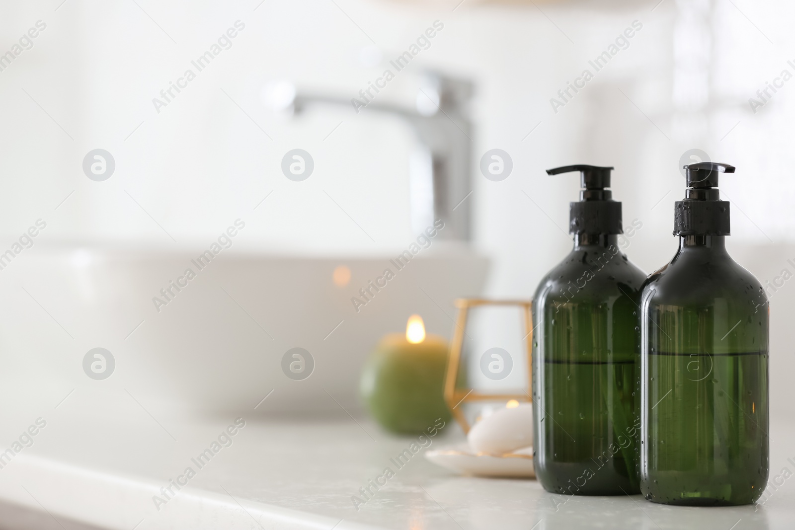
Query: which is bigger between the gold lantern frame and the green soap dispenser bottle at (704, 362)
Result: green soap dispenser bottle
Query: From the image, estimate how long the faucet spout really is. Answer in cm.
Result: 22.3
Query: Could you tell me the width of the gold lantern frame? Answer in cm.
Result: 6.7
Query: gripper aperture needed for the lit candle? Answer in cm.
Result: 6.6
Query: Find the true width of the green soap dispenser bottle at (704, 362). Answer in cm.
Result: 7.0
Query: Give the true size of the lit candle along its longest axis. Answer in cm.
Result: 9.5
